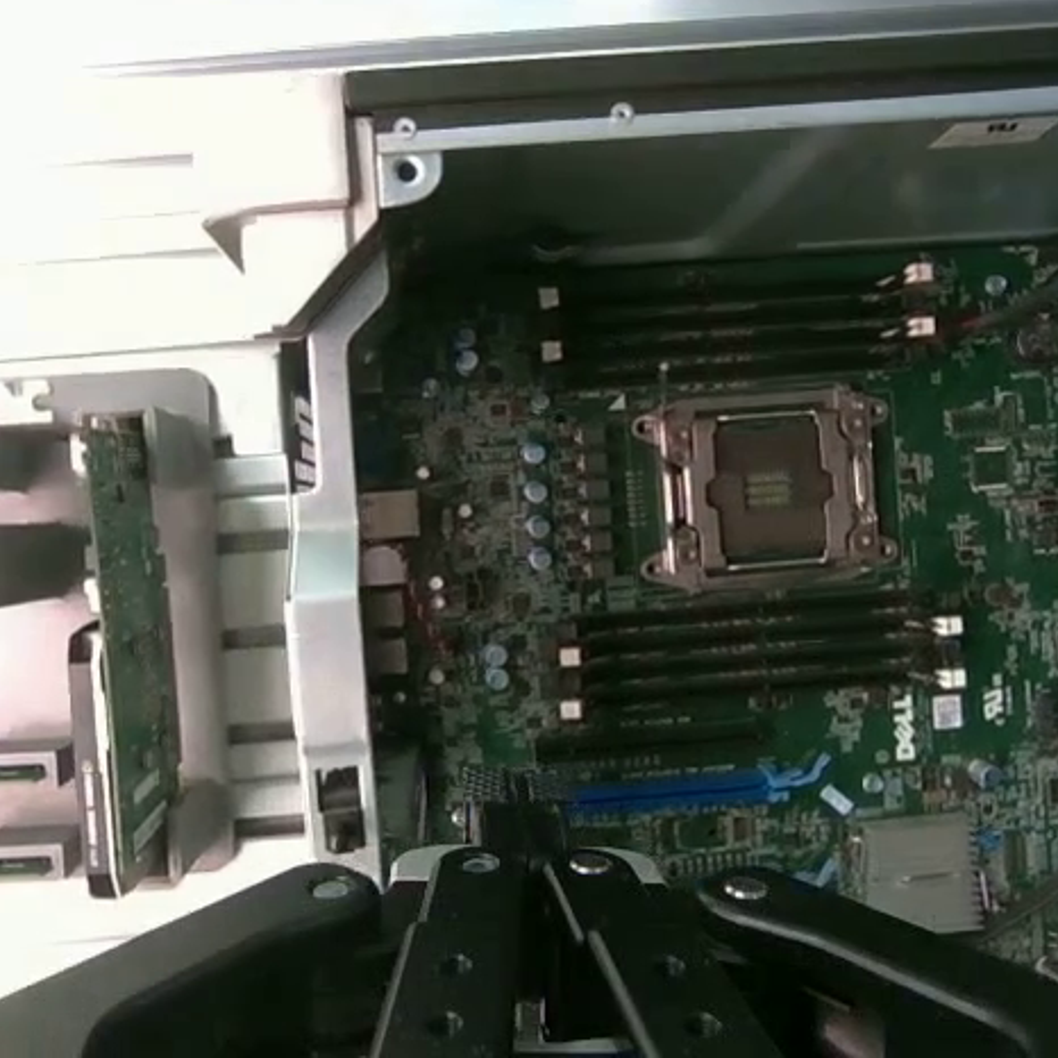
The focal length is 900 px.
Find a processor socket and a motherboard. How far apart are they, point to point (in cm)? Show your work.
Processor socket: at (763, 473), depth ≈ 35.5 cm
Motherboard: at (743, 546), depth ≈ 35.5 cm
Offset across the image ≈ 3.0 cm
Depth offset = 35.5 − 35.5 = 0.0 cm
Straight-line distance = √(offset across the image² + depth offset²) = √(3.0² + 0.0²) = 3.0 cm
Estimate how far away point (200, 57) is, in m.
0.37
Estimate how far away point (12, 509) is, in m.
0.36
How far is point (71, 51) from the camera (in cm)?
36.7
